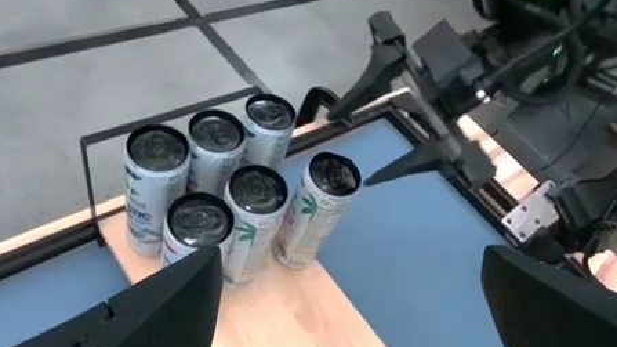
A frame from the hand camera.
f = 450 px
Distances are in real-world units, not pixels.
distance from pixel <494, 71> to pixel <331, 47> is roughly 203.8 centimeters
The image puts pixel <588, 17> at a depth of 35.5 centimeters.
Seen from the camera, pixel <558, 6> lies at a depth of 35.4 centimeters.
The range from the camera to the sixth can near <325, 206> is 43.0 centimeters.
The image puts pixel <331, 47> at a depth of 232.4 centimeters.
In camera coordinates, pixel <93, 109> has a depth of 159.8 centimeters.
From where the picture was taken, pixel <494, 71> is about 36.5 centimeters away.
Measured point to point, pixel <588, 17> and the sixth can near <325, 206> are 27.0 centimeters apart.
